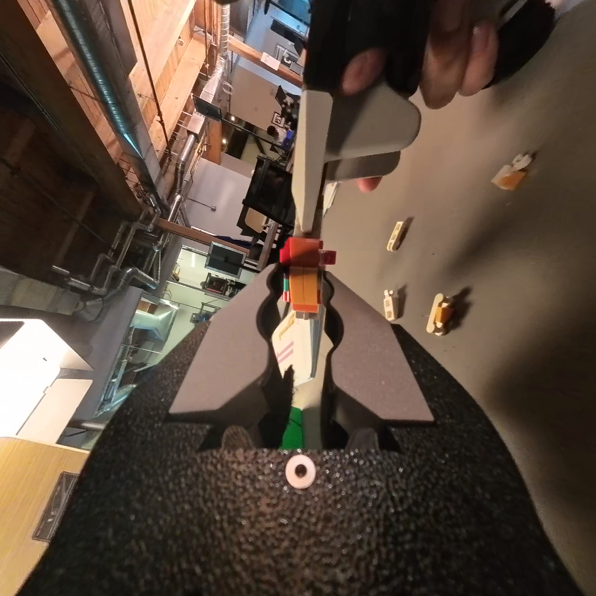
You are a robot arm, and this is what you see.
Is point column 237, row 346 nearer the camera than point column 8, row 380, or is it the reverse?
Point column 237, row 346
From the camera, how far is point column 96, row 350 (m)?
4.14m
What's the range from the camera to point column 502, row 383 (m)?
0.10m
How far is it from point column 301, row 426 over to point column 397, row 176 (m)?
0.26m
